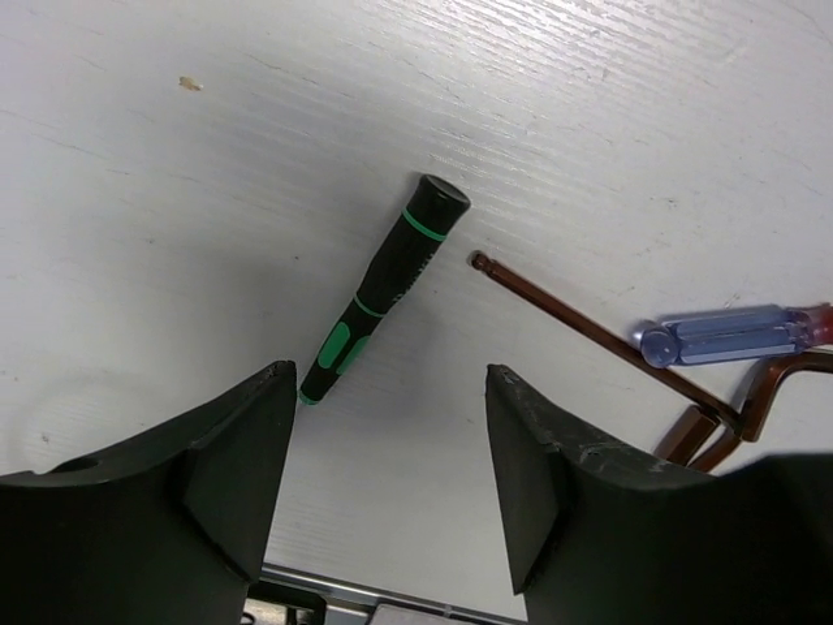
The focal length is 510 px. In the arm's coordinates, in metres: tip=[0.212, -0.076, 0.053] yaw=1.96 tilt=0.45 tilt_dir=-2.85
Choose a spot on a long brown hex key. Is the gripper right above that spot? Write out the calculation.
Long brown hex key: pixel (710, 413)
Spot straight below the gripper: (388, 311)
Error right in the image ≈ 0.131 m
Error up in the image ≈ -0.046 m
Image right, in the arm's axes = (cos(yaw), sin(yaw)) = (cos(1.96), sin(1.96)) = (-0.379, 0.925)
Image up, in the arm's axes = (-sin(yaw), cos(yaw)) = (-0.925, -0.379)
Move = error right · image right + error up · image up = 0.131 · (-0.379, 0.925) + (-0.046) · (-0.925, -0.379) = (-0.007, 0.139) m
Goal = tip + move = (0.212, -0.076) + (-0.007, 0.139) = (0.205, 0.063) m
Length of the move = √((-0.007)² + 0.139²) = 0.139 m
Lined up (within 0.02 m)? 0.139 ≥ 0.02, so no
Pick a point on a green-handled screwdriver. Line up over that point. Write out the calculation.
Green-handled screwdriver: pixel (435, 207)
Spot straight below the gripper: (388, 311)
Error right in the image ≈ 0.015 m
Error up in the image ≈ 0.042 m
Image right, in the arm's axes = (cos(yaw), sin(yaw)) = (cos(1.96), sin(1.96)) = (-0.379, 0.925)
Image up, in the arm's axes = (-sin(yaw), cos(yaw)) = (-0.925, -0.379)
Move = error right · image right + error up · image up = 0.015 · (-0.379, 0.925) + 0.042 · (-0.925, -0.379) = (-0.045, -0.002) m
Goal = tip + move = (0.212, -0.076) + (-0.045, -0.002) = (0.167, -0.078) m
Length of the move = √((-0.045)² + (-0.002)²) = 0.045 m
Already lined up (within 0.02 m)? 0.045 ≥ 0.02, so no
